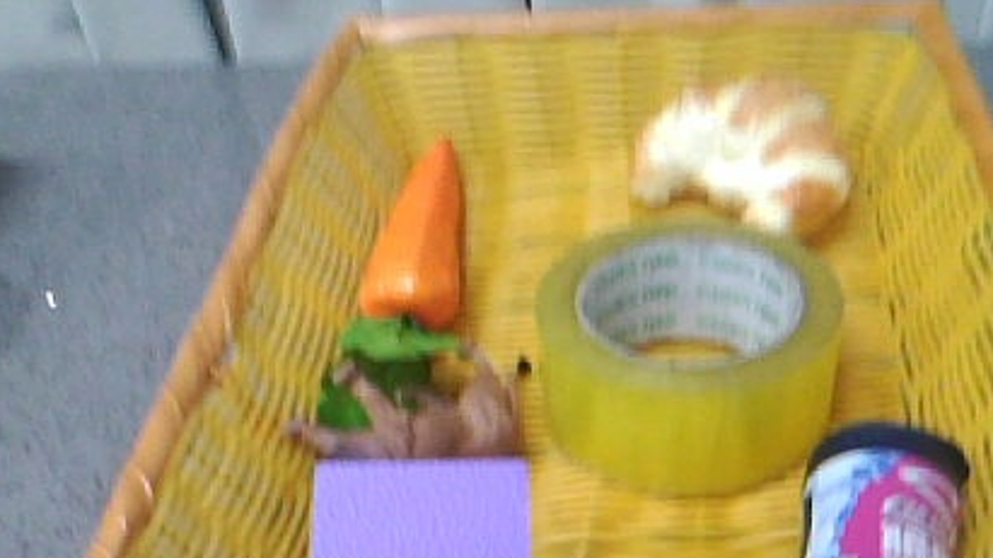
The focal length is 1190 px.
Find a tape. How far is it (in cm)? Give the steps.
Location: (718, 423)
Edges: (542, 357), (837, 357)
Size in the image = 837 - 542 = 295 px
Physical size ~ 10.0 cm
Distance from the camera = focal length * physical size / size in the image = 1190 * 10.0 / 295 = 40.3 cm
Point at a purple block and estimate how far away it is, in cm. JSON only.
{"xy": [424, 544], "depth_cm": 32.2}
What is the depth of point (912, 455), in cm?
36.1
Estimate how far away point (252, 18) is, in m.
0.73
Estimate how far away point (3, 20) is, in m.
0.75
